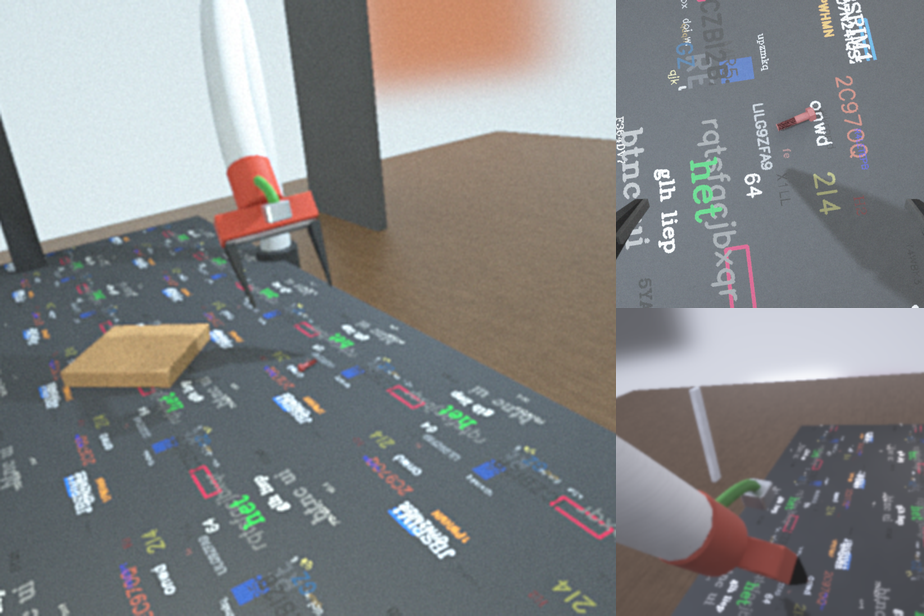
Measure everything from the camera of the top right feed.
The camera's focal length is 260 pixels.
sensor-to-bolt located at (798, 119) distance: 18.6 cm
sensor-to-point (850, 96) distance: 19.5 cm
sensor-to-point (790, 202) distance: 18.4 cm
